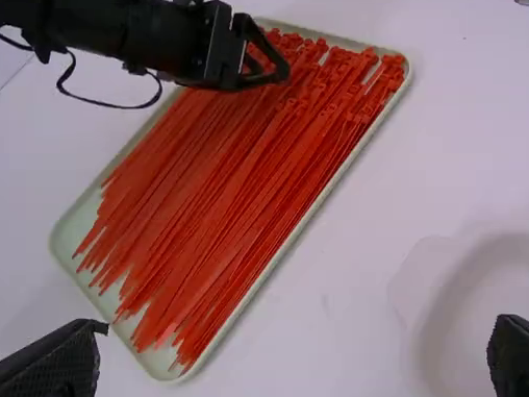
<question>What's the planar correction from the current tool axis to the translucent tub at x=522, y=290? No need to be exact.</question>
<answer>In the gripper's own frame, pointing the fingers straight at the translucent tub at x=522, y=290 calls for a shift of 0.15 m right and 0.11 m down.</answer>
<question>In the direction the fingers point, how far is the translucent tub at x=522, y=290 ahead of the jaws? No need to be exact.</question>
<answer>0.15 m more.</answer>
